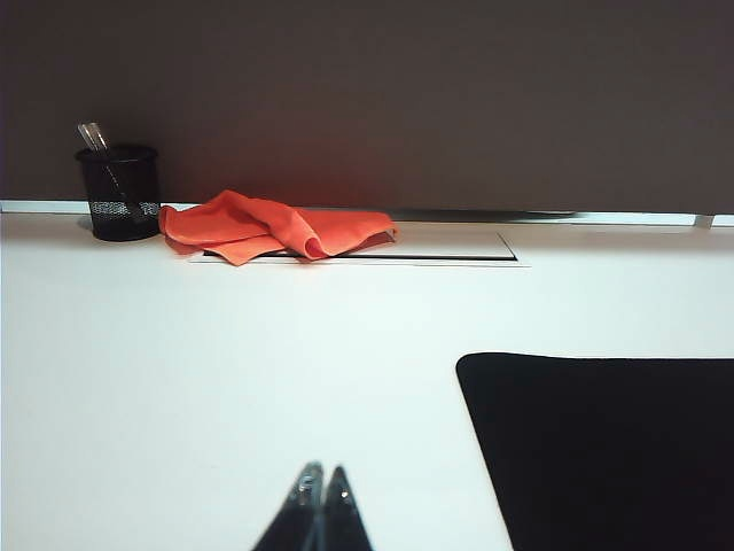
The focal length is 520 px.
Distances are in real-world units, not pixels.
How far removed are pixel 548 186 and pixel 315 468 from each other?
1.771 ft

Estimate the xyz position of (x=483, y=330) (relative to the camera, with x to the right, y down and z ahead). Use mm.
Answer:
(98, 49, 478)

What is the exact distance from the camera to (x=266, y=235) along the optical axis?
0.644 m

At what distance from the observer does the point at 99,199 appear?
619mm

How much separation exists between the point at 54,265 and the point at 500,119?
552 millimetres

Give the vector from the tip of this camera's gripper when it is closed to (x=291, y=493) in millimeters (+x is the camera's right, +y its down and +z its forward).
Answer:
(-40, 87, 207)

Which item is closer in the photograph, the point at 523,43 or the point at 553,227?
the point at 523,43

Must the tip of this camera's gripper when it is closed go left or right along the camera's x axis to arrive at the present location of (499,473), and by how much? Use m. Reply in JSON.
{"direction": "right", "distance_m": 0.084}

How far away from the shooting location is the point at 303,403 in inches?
14.74

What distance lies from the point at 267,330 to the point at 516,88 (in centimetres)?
43.4

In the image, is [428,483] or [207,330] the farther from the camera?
[207,330]

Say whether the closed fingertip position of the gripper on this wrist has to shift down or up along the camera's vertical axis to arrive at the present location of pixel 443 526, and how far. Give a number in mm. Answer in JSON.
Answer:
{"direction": "down", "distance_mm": 98}

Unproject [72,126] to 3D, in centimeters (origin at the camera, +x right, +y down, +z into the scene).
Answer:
(-38.3, -18.9, 65.9)

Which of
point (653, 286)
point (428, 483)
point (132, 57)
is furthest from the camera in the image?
point (132, 57)

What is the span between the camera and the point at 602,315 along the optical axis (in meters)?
0.512

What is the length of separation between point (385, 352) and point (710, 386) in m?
0.255

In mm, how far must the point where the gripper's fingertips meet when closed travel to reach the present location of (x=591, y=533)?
247

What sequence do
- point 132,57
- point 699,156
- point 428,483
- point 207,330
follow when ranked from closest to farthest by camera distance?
point 428,483 → point 207,330 → point 132,57 → point 699,156

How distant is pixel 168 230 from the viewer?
63.2cm

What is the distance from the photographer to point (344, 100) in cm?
65.2

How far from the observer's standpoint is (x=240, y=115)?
65.8cm

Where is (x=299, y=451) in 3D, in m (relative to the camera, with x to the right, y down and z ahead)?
(-0.049, 0.111, 0.332)

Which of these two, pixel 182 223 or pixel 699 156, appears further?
pixel 699 156

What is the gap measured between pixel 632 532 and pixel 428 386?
161mm

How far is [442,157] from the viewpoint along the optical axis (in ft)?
2.272

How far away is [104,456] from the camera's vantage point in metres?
0.323

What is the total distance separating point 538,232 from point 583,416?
397 mm
